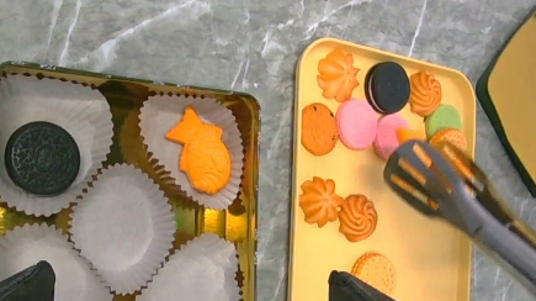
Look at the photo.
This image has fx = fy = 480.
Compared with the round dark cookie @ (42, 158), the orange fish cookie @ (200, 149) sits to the right in the photo.
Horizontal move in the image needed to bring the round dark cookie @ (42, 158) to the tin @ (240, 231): right.
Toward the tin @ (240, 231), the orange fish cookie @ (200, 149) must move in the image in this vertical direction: down.
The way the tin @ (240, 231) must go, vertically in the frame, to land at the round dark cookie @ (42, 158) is up.
